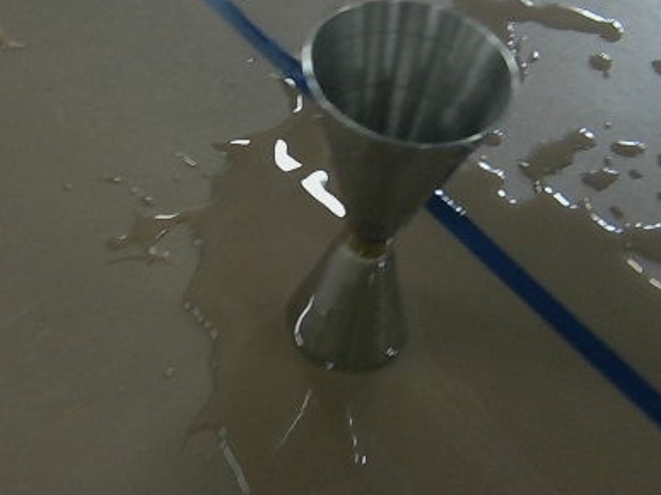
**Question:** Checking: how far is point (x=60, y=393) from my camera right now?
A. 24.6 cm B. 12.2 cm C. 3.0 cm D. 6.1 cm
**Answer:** A

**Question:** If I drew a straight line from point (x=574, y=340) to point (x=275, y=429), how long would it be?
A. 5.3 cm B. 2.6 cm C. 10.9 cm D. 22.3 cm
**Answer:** C

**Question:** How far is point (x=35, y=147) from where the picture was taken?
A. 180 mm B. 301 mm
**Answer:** B

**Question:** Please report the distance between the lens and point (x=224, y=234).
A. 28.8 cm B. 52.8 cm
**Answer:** A

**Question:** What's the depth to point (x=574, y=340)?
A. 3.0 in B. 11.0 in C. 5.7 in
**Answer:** B

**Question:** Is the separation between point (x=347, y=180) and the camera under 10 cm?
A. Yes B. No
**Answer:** B

